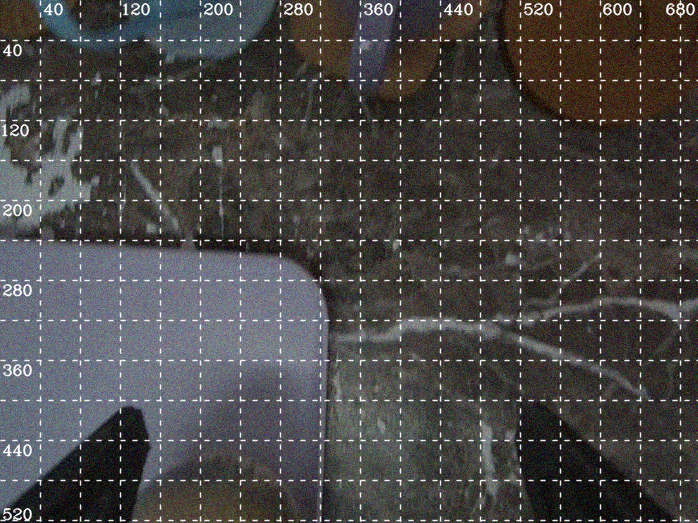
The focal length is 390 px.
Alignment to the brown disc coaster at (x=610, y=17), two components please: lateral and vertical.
157 millimetres to the right, 79 millimetres up
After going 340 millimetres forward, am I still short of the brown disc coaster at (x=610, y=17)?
No
